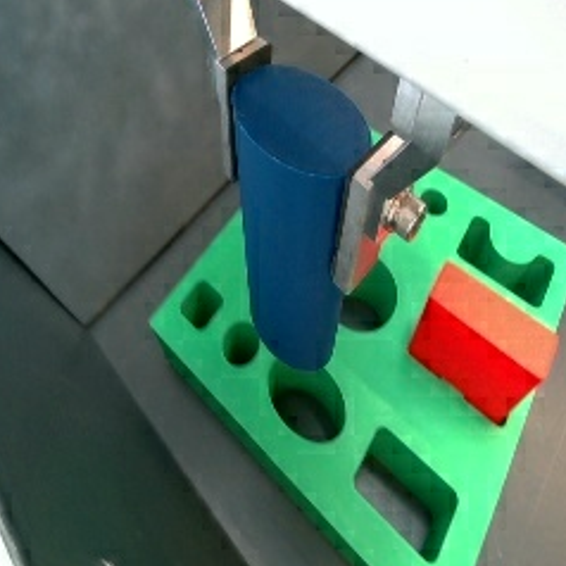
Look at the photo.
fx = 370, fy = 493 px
Compute the depth of the point at (117, 372) in camera coordinates.
1. 7.4 cm
2. 62.6 cm
3. 30.7 cm
4. 15.1 cm
Answer:
3.
I'm wondering how far the point at (181, 260) is from the point at (453, 191).
1. 13.6 cm
2. 24.4 cm
Answer:
2.
If I'm looking through this camera, how far away is the point at (338, 186)?
1. 8.1 cm
2. 12.2 cm
Answer:
2.
Quick check: how far is the point at (393, 424) from the point at (486, 181)?
1. 24.8 cm
2. 38.4 cm
Answer:
1.
Which lies at the greater depth: the point at (181, 260) or the point at (393, 424)?
1. the point at (393, 424)
2. the point at (181, 260)
Answer:
2.
how far away is the point at (24, 438) from the camera in this shot
1. 15.7 cm
2. 10.9 cm
3. 7.6 cm
Answer:
1.
